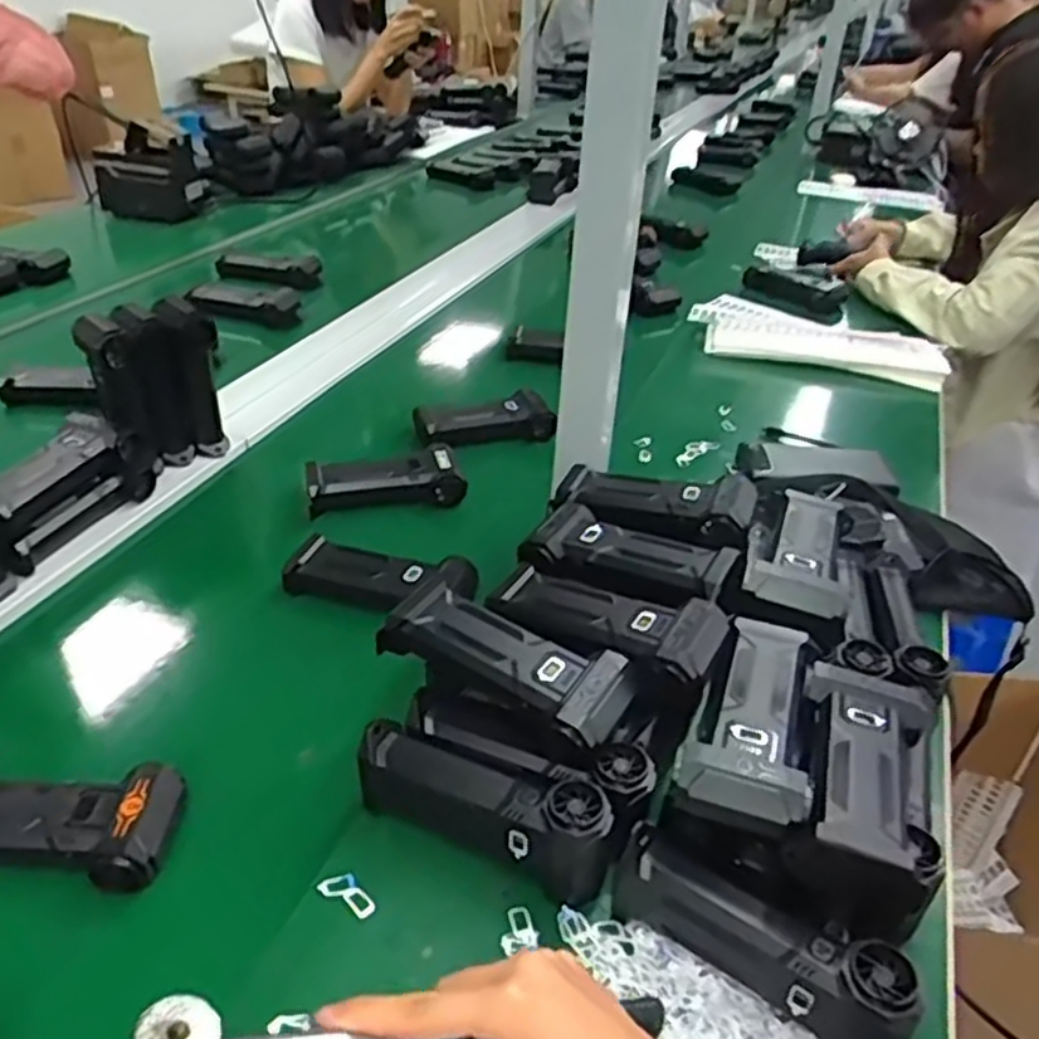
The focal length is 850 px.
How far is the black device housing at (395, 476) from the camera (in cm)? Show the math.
Edge pixels: (306, 493), (466, 480)
Physical span ≈ 16.1 cm
Span in the image = √((466 − 306)² + (493 − 480)²) = 161 px
Depth = focal length × physical span / span in the image = 850 × 16.1 / 161 = 85.0 cm
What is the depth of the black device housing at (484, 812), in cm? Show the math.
Edge pixels: (357, 771), (611, 848)
Physical span ≈ 16.0 cm
Span in the image = √((611 − 357)² + (848 − 771)²) = 265 px
Depth = focal length × physical span / span in the image = 850 × 16.0 / 265 = 51.3 cm
